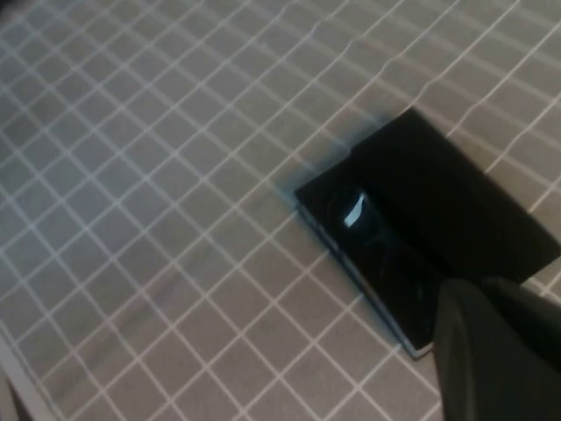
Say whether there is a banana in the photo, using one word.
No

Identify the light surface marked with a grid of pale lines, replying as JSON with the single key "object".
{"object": "tiled surface"}

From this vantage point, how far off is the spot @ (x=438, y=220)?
0.410 m

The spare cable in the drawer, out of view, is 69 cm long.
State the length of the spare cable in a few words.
69 cm long

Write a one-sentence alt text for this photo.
A dark, flat-sided object with a glossy part rests on a grey surface with a grid pattern in dim light.

